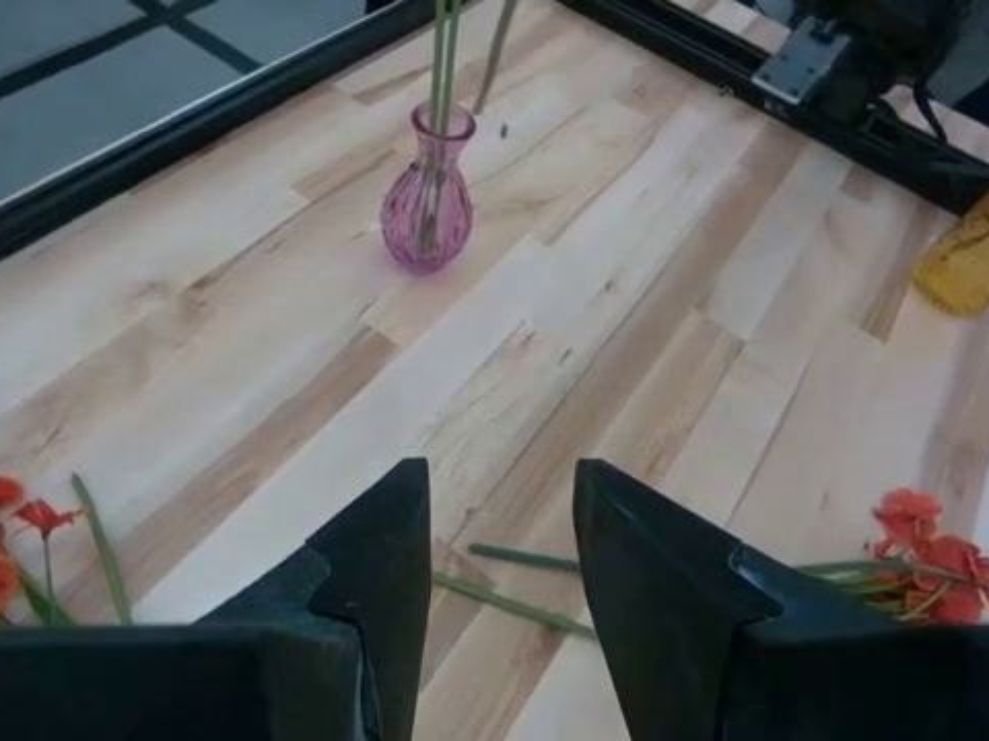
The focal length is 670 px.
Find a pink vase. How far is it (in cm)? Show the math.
Pixel: (427, 202)
Edges: (393, 187), (467, 189)
Apparent size = √((467 − 393)² + (189 − 187)²) = 74 px
True size ≈ 4.7 cm
Distance from the camera = focal length × true size ÷ apparent size = 670 × 4.7 ÷ 74 = 42.6 cm
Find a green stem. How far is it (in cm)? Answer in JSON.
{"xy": [450, 583], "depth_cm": 34.8}
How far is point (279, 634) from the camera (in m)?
0.039
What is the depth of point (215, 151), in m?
0.497
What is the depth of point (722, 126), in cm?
62.5
